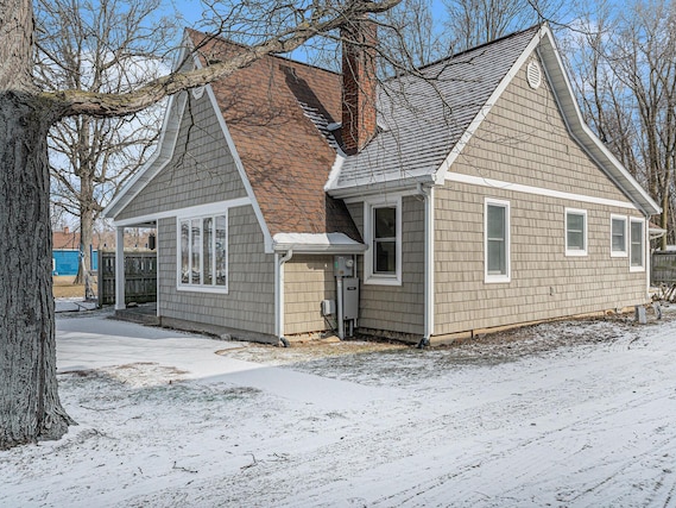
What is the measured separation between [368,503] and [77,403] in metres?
3.68

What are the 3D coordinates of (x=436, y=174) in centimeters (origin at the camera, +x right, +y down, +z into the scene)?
(159, -129, 888)

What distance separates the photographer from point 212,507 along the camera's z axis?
10.8ft

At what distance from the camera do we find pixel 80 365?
771cm

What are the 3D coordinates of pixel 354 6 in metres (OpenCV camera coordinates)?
(0.19, -2.87, 6.36)

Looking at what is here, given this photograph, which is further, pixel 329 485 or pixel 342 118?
pixel 342 118

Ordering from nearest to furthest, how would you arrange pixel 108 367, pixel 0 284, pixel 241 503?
pixel 241 503, pixel 0 284, pixel 108 367

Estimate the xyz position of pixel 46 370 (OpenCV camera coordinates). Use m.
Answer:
(-2.41, 0.96, 4.49)

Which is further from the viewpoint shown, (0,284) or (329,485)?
(0,284)

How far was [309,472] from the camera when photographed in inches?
151

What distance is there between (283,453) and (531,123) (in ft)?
31.3

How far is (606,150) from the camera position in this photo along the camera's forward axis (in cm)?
1296

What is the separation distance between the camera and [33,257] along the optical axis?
4.45 m

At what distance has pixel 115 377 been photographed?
6.92 meters

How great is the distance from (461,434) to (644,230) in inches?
512

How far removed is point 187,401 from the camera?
576 cm

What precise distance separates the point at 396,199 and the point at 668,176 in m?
25.5

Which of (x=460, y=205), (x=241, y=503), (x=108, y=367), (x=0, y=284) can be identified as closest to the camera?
(x=241, y=503)

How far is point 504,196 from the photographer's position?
10.8 meters

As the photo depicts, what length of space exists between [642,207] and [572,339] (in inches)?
271

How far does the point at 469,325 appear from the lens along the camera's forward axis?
9.94 meters

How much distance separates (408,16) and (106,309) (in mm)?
12146

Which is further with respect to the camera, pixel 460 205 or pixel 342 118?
pixel 342 118
